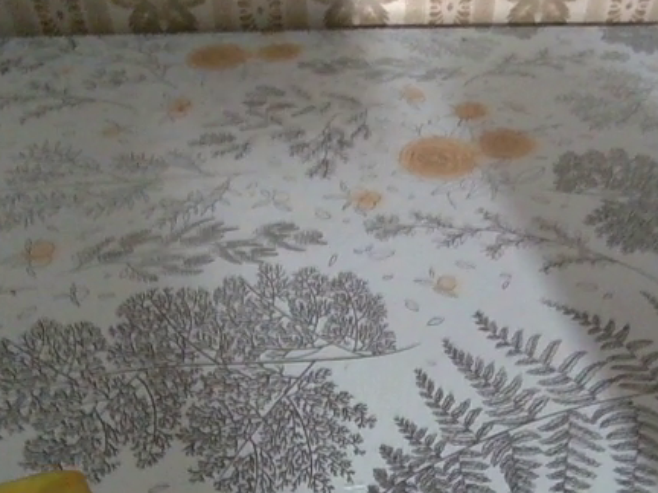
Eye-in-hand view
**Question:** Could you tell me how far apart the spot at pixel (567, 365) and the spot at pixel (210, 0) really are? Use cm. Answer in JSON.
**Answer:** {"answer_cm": 36.5}

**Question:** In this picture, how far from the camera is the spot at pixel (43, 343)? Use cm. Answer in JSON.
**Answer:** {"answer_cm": 23.0}

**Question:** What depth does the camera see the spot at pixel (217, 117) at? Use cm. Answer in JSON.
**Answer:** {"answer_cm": 35.0}

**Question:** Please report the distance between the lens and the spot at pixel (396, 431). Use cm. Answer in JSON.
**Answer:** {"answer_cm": 19.4}

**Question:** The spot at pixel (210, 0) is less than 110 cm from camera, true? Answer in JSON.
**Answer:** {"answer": true}

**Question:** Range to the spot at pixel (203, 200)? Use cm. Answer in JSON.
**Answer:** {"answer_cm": 29.3}

